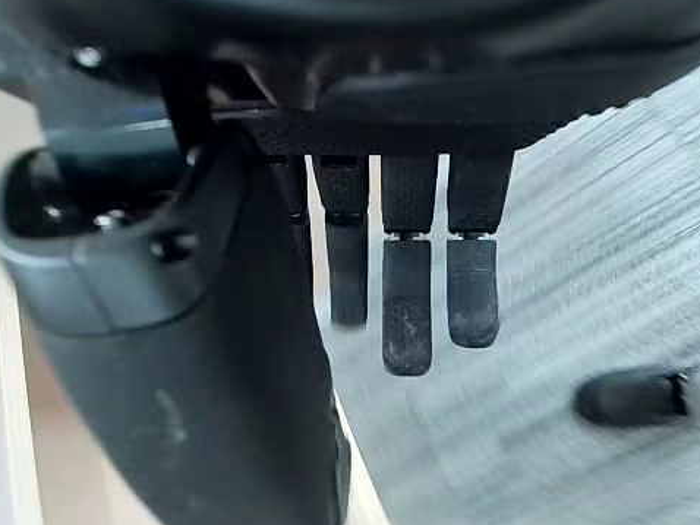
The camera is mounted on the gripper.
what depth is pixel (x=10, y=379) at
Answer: 14.1 in.
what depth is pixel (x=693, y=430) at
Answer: 18.0 in.
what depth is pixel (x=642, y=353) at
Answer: 19.8 in.
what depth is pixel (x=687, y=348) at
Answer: 18.9 in.
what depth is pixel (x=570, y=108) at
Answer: 2.4 in.
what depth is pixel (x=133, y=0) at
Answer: 1.7 in.
